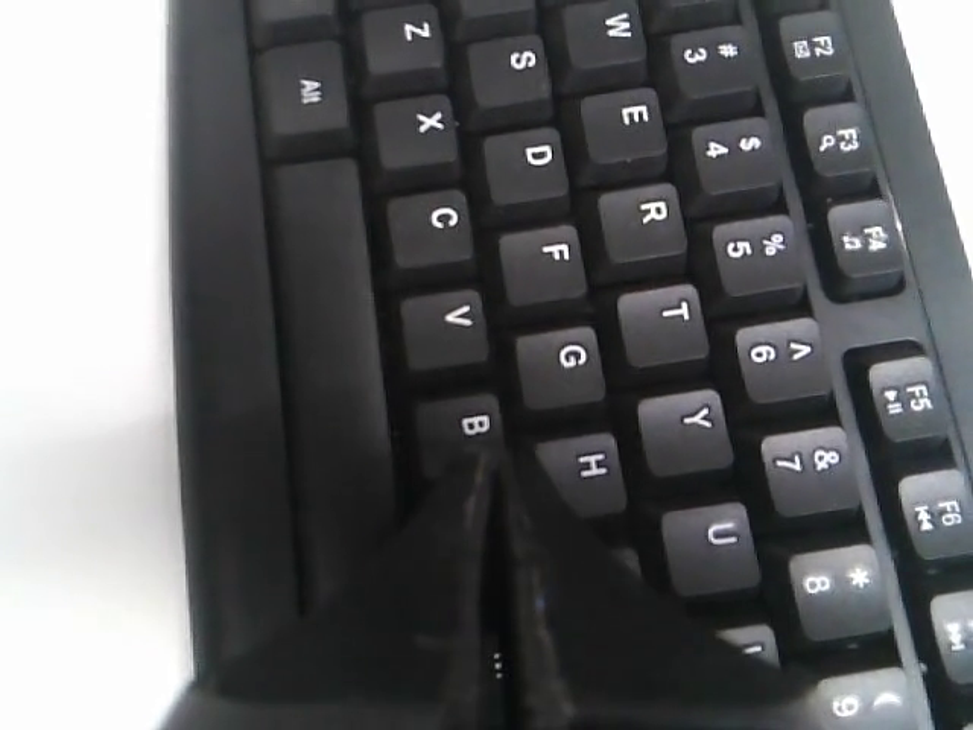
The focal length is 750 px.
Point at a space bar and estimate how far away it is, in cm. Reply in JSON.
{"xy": [339, 444], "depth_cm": 12.8}
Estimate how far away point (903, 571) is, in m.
0.123
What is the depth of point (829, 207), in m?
0.134
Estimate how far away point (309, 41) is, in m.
0.144
